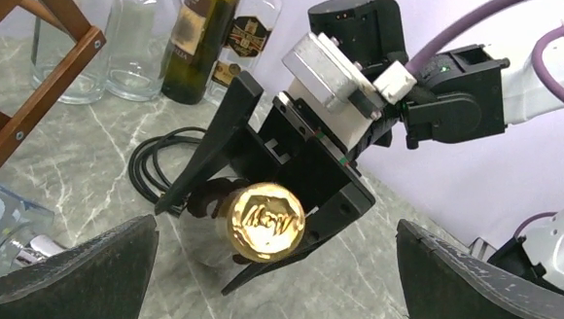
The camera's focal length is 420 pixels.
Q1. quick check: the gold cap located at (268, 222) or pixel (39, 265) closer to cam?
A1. It's pixel (39, 265).

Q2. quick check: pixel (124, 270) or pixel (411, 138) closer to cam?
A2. It's pixel (124, 270).

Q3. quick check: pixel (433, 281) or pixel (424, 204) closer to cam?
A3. It's pixel (433, 281).

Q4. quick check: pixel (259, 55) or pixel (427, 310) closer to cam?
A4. It's pixel (427, 310).

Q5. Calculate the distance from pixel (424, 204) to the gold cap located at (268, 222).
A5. Approximately 0.706 meters.

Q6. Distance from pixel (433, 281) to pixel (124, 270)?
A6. Straight line: 0.086 meters.

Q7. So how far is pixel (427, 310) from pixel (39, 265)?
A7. Roughly 0.099 meters in a straight line.

